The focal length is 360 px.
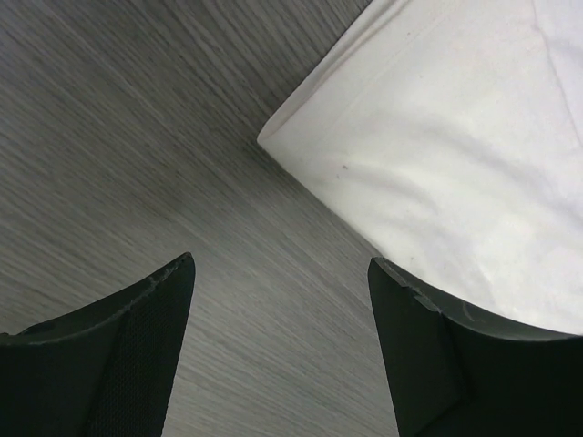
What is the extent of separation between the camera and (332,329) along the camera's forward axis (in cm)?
22.4

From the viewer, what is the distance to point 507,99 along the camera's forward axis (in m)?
0.203

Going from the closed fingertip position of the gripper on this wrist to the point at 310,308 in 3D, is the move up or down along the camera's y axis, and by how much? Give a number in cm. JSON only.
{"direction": "down", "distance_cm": 3.4}

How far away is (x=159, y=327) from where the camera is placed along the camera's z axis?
10.7cm

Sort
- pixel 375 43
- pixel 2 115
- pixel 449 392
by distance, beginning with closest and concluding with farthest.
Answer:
1. pixel 449 392
2. pixel 2 115
3. pixel 375 43

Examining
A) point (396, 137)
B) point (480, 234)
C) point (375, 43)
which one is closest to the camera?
point (375, 43)

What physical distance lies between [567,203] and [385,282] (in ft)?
0.676

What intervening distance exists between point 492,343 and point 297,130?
0.131 meters

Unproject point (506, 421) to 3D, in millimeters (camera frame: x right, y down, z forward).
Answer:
(39, 36, 64)

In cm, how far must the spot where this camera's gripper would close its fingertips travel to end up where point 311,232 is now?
4.9

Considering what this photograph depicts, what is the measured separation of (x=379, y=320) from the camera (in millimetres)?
134

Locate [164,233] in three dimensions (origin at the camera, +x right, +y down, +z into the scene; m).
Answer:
(-0.061, 0.006, 0.170)

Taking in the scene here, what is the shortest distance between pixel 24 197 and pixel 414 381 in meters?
0.162

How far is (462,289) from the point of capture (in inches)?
9.75

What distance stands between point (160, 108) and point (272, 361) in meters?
0.157

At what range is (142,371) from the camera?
0.094 m

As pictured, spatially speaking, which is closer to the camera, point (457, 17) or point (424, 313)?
point (424, 313)

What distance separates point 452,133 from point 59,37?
18.9cm

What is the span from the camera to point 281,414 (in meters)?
0.238

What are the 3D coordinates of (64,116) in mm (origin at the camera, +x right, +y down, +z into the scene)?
(-91, -41, 141)

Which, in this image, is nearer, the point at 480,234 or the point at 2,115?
the point at 2,115

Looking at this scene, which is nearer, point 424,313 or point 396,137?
point 424,313

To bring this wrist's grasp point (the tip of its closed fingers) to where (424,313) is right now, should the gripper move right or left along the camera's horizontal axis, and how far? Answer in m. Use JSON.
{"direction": "right", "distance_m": 0.037}

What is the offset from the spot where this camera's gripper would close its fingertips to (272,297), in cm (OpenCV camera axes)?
(-0.8, 2.5, 5.2)

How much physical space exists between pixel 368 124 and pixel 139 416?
155 mm

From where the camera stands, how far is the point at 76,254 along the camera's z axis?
161 millimetres

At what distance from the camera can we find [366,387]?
0.254 metres
